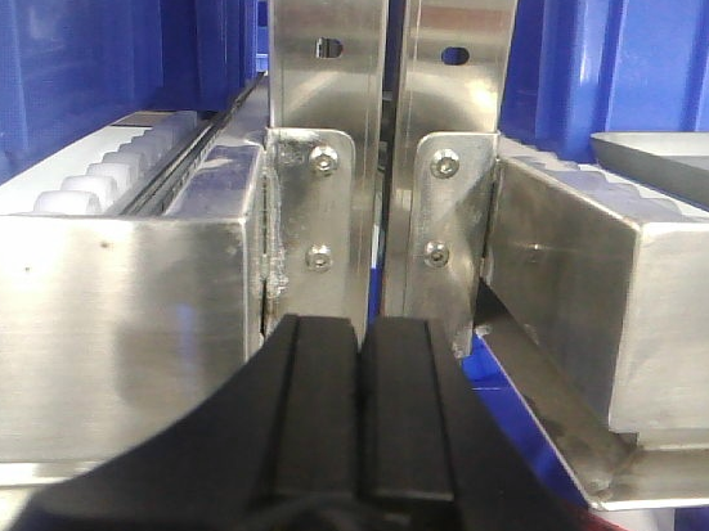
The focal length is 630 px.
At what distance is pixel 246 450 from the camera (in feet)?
0.240

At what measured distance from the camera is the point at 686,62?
0.421 metres

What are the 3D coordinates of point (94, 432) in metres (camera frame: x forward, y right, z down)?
(0.168, -0.067, 0.043)

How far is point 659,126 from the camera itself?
430 millimetres

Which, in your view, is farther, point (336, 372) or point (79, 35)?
point (79, 35)

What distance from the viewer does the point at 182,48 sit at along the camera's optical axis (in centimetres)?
54.4

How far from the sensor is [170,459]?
7.0 centimetres

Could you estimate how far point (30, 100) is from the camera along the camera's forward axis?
0.886 ft

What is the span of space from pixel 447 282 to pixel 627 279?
143mm

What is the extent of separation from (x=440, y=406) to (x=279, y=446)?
0.024 metres

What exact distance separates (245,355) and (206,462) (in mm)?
142

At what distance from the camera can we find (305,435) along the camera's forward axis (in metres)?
0.082

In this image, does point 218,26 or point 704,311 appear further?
point 218,26

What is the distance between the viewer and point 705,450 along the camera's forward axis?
0.769 feet

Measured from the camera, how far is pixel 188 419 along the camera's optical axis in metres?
0.079

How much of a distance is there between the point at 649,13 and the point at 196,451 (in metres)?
0.434

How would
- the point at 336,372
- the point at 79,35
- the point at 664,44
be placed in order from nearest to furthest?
the point at 336,372 → the point at 79,35 → the point at 664,44

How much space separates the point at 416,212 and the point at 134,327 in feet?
0.573

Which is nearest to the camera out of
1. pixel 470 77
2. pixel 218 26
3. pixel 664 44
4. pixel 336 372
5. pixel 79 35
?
pixel 336 372

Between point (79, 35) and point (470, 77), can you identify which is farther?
point (79, 35)

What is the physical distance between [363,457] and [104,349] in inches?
3.25

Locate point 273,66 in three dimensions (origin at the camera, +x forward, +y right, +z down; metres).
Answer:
(0.306, -0.040, -0.098)

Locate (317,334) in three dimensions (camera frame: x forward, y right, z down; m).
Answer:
(0.108, -0.006, 0.012)
